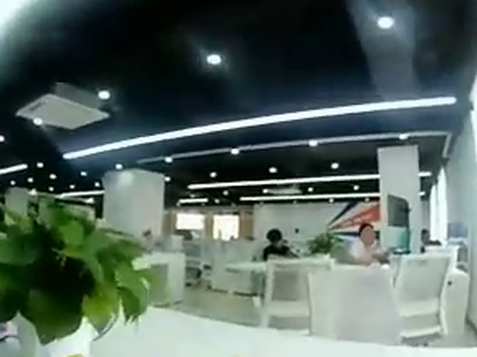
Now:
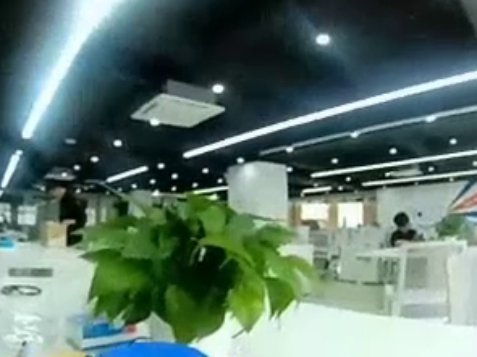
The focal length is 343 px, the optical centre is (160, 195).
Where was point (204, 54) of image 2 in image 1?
[98, 61]
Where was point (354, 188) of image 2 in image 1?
[232, 201]
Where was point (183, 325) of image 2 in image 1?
[46, 326]
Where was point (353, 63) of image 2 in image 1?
[244, 85]
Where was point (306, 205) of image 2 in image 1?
[181, 215]
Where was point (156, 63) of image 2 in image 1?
[49, 64]
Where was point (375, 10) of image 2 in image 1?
[274, 39]
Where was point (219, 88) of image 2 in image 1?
[105, 94]
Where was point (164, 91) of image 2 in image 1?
[51, 91]
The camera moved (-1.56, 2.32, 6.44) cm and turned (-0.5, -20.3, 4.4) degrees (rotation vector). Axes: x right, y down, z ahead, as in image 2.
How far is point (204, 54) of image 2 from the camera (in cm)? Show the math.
In image 1: (98, 61)
Lens distortion: too large to triangulate
Depth ≈ 312.8 cm
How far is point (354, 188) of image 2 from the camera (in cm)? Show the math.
In image 1: (232, 201)
Lens distortion: too large to triangulate
Depth ≈ 489.9 cm
